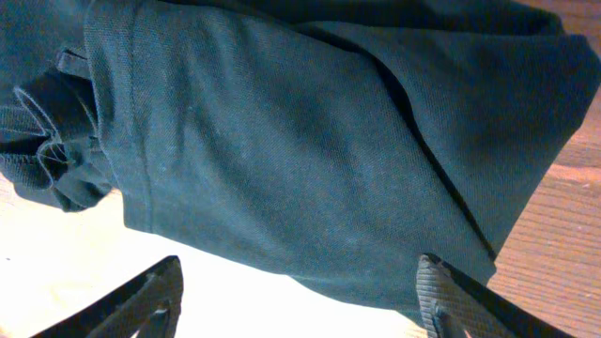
Question: hmm, the black garment seen at (324, 136)... left of my hand or right? Use a full sentence.
Answer: Relative to the gripper, the black garment seen at (324, 136) is on the right.

Question: Along the viewing direction, how far away is the black garment seen at (324, 136)? Use a full sentence.
Answer: From where the picture was taken, the black garment seen at (324, 136) is about 141 mm away.

